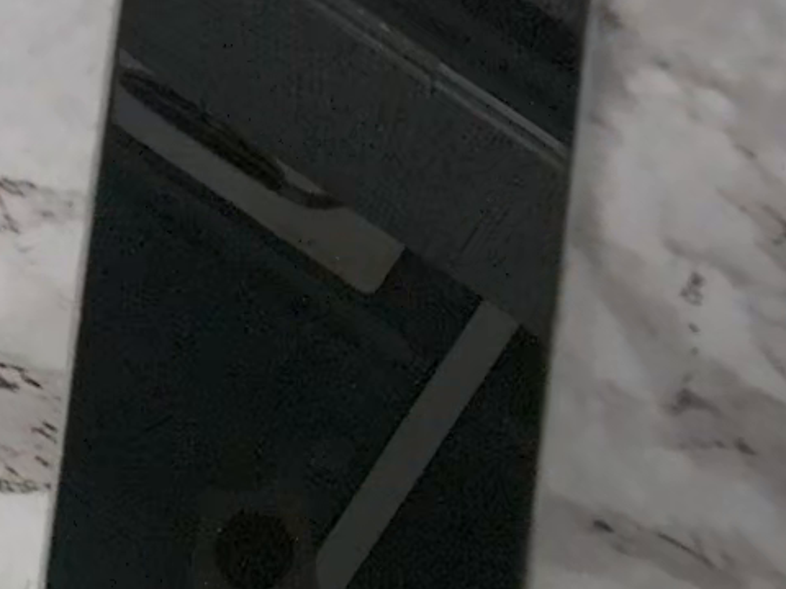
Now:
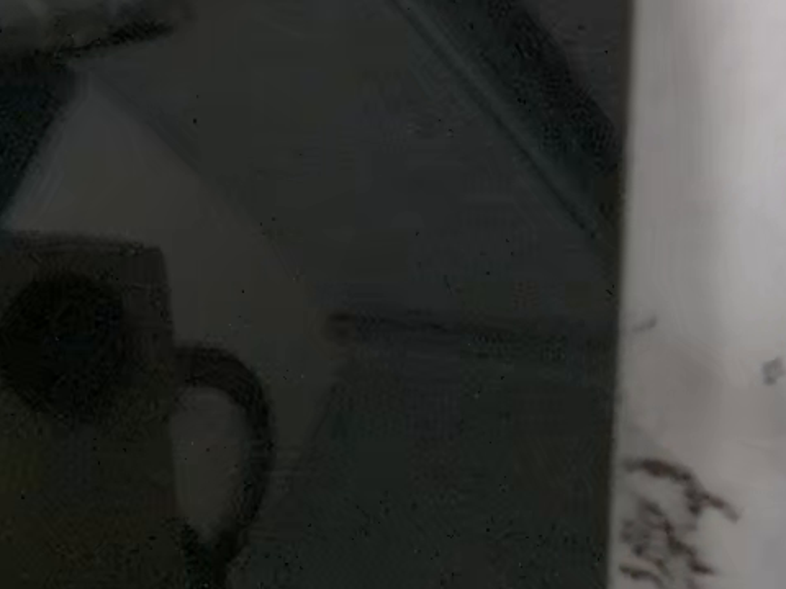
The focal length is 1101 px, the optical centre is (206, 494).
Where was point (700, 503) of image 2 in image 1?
out of view
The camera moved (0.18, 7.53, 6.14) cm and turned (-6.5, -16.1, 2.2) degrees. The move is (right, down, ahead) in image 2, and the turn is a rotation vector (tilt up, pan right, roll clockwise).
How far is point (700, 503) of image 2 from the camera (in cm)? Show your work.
Match in image 1: out of view, so can't triangulate
Depth: about 10.4 cm
